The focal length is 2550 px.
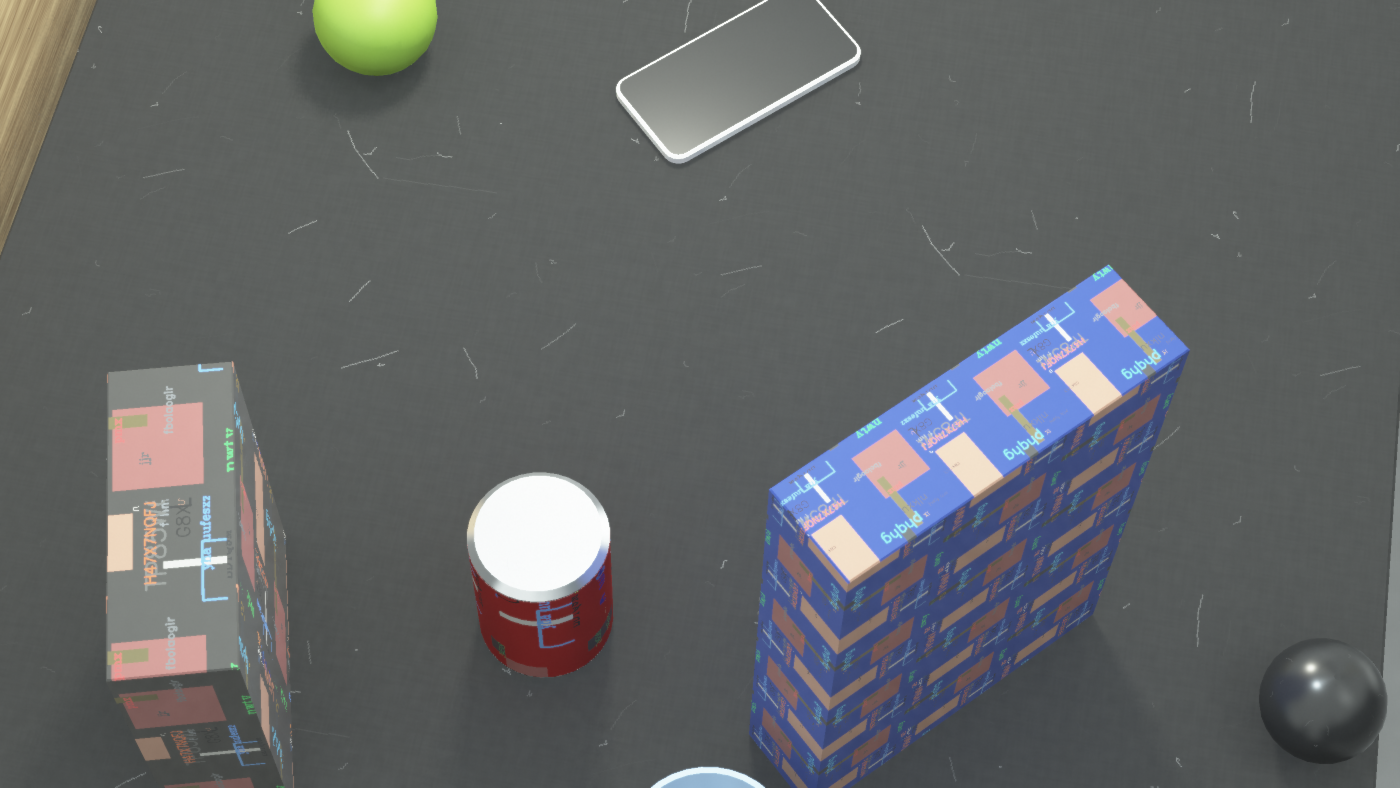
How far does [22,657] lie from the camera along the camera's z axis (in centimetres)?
139.6

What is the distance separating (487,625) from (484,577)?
6.5 centimetres

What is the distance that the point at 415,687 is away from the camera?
1.390 m

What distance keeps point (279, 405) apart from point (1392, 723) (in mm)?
1241

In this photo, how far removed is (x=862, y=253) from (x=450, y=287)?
0.247m

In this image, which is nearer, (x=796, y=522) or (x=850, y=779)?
(x=796, y=522)

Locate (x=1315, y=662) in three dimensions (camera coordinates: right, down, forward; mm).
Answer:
(323, 141, 1335)

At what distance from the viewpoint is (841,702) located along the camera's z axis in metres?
1.230

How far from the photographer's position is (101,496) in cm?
144.4

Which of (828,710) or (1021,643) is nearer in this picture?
(828,710)

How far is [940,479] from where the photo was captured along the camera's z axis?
1.121 meters

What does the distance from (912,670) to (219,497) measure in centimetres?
35.1

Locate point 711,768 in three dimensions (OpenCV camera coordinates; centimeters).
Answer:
(0.6, 18.8, 127.9)

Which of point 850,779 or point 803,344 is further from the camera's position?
point 803,344

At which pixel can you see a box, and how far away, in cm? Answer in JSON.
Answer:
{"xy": [195, 582], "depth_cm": 119.9}

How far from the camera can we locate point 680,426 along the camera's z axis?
1.470 metres

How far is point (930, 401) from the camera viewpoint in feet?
3.741

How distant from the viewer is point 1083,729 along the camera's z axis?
138.4cm
